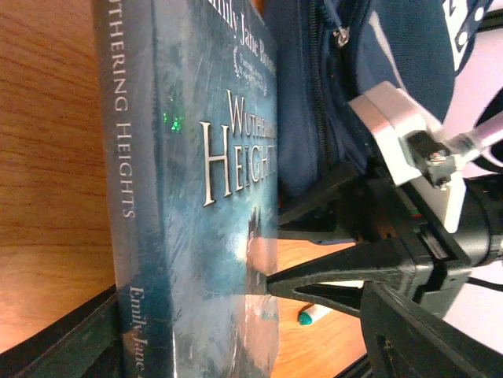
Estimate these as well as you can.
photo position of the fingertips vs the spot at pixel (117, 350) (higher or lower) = higher
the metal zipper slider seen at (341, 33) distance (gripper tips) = 18.5 cm
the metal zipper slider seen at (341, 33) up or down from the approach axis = up
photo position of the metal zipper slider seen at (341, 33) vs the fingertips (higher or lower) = higher
